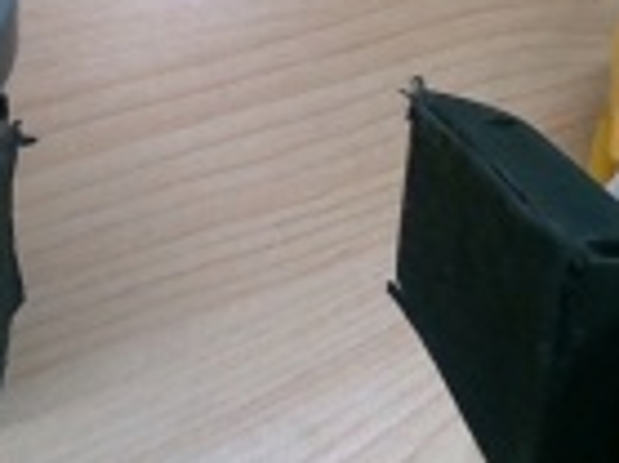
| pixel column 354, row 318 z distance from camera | 25.0cm |
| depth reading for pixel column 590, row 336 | 7.9cm |
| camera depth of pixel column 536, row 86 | 32.0cm |
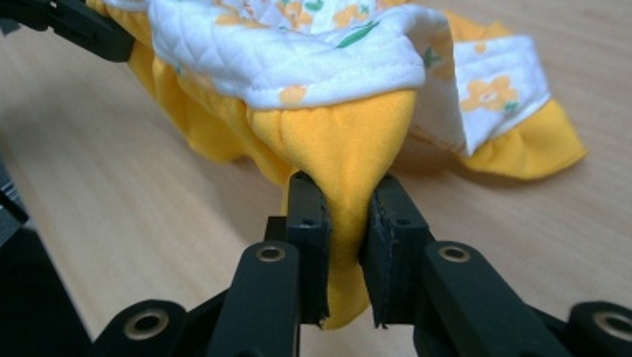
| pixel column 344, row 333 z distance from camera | 15.9cm |
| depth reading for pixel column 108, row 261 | 20.3cm |
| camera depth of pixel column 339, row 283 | 9.9cm |
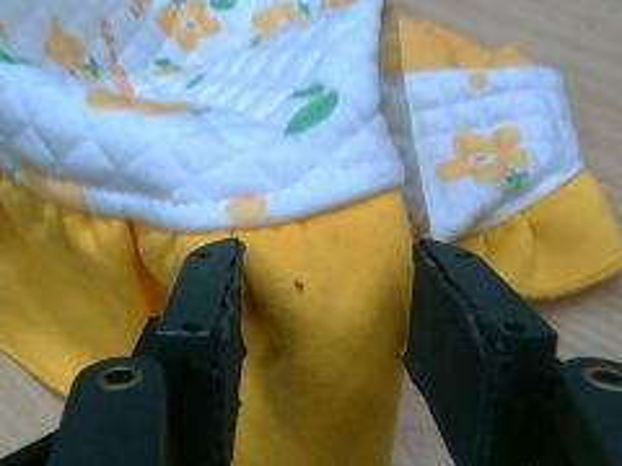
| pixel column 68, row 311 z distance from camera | 16.2cm |
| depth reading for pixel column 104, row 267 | 12.8cm |
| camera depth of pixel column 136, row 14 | 20.8cm |
